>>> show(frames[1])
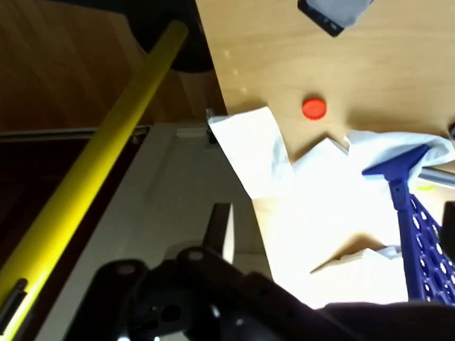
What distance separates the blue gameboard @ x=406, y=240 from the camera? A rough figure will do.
0.5 meters.
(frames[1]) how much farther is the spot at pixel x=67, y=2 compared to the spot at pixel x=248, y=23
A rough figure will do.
0.8 meters.
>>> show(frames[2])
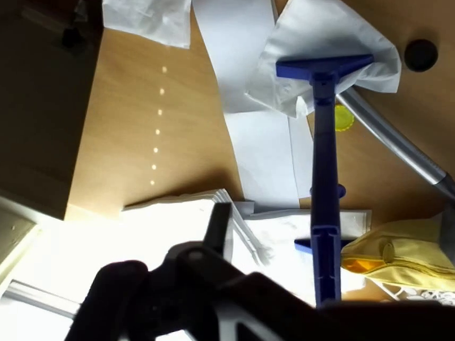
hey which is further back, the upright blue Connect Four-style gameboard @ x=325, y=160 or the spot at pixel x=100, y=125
The spot at pixel x=100, y=125.
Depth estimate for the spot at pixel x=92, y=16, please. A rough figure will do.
1.1 meters.
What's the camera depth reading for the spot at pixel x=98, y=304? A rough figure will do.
0.1 meters.
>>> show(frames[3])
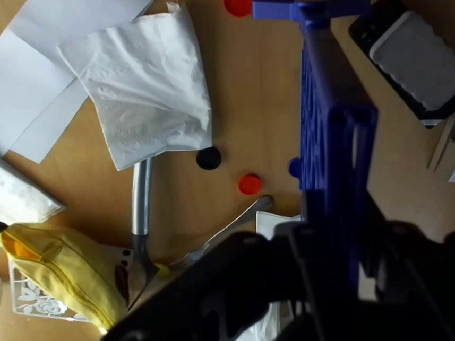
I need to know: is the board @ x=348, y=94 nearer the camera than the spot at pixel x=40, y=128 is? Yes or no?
Yes.
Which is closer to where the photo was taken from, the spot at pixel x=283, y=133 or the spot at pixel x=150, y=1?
The spot at pixel x=150, y=1.
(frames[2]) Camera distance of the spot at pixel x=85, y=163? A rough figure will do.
0.6 meters.
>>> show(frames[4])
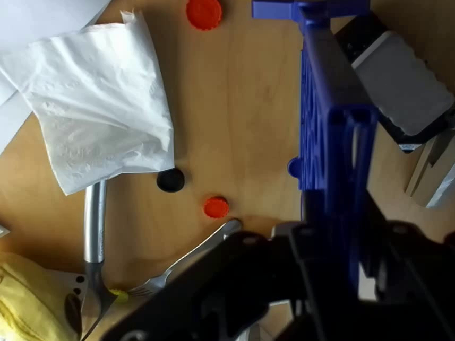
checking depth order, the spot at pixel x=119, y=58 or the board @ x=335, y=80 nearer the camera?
The board @ x=335, y=80.
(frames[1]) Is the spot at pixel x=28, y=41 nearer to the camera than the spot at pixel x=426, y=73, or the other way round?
The spot at pixel x=426, y=73.
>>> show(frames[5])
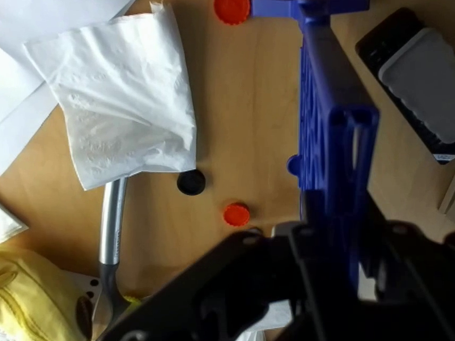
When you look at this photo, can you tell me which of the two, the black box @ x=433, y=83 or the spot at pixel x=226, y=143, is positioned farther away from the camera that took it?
The spot at pixel x=226, y=143.
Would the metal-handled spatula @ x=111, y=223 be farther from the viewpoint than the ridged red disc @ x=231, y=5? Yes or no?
Yes.
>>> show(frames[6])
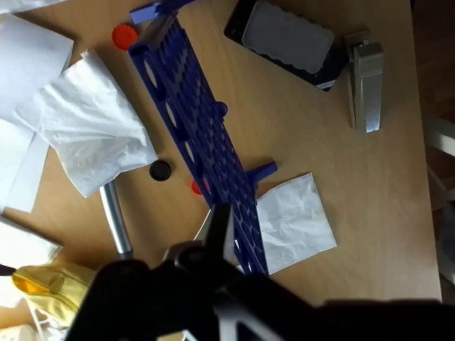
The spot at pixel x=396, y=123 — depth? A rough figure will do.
0.6 meters.
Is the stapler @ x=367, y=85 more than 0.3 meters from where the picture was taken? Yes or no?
Yes.
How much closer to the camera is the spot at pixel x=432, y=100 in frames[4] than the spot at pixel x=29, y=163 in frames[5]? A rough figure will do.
0.1 meters.
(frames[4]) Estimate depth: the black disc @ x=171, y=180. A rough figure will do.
0.4 meters.
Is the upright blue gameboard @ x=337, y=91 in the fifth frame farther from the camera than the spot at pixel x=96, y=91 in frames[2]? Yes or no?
No.
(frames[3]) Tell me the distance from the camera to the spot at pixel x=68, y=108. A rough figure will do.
0.5 meters.
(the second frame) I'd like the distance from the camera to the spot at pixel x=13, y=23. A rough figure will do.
1.1 meters.
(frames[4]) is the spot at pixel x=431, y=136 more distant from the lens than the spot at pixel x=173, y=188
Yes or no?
No.
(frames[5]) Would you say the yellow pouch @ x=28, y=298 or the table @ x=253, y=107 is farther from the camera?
The yellow pouch.
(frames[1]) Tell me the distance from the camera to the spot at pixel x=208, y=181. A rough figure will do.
1.3 meters.
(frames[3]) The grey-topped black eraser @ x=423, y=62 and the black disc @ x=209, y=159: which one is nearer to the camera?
The grey-topped black eraser.
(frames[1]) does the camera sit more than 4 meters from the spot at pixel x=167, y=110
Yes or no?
No.
